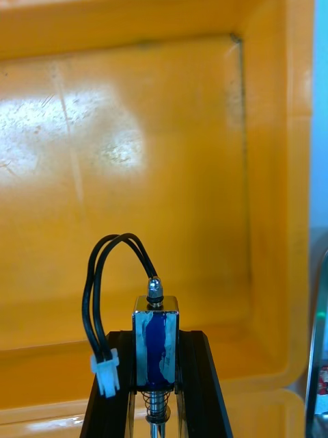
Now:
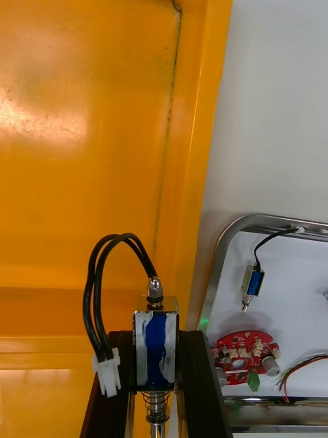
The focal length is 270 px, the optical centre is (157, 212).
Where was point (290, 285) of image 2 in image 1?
out of view
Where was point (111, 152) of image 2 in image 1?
[193, 196]
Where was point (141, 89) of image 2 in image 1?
[212, 130]
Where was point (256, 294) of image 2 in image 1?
out of view
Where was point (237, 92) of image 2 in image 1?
[312, 105]
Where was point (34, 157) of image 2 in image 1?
[123, 216]
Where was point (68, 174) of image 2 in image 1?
[156, 224]
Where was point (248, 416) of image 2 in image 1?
out of view
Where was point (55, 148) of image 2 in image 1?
[140, 204]
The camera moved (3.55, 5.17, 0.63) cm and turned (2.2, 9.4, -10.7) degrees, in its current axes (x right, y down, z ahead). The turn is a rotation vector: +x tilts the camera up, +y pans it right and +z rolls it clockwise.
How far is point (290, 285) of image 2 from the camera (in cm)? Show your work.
In image 1: out of view, so can't triangulate
Depth by eye ~ 30.5 cm
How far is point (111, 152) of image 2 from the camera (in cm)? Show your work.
In image 1: (193, 196)
Lens distortion: small
With the camera's turn undone = (193, 196) rotated by (-2.2, -9.4, 10.7) degrees = (150, 209)
Shift in y = 209 - 152 = 57 px
Pixels from centre = 209 - 212 = -3 px
Depth = (focal length * move down - pixels from centre * move ahead) / shift = (270 * 5.17 - (-3) * 0.63) / 57 = (1395.9 - (-1.89)) / 57 = 1397.79 / 57 = 24.5 cm
